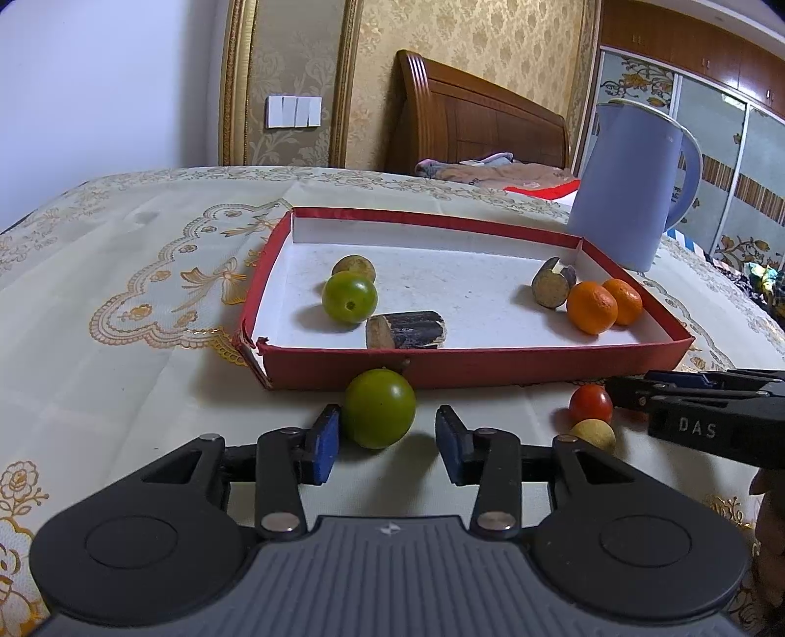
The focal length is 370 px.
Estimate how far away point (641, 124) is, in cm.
34.3
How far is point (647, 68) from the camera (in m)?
2.086
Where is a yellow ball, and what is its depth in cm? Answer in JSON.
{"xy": [592, 429], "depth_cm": 15.7}
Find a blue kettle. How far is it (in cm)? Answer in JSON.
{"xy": [622, 208], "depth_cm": 40.4}
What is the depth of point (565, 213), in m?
0.616
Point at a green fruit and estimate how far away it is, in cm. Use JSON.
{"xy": [377, 412], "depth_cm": 14.0}
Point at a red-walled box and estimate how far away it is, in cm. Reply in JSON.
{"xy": [470, 270], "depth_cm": 32.3}
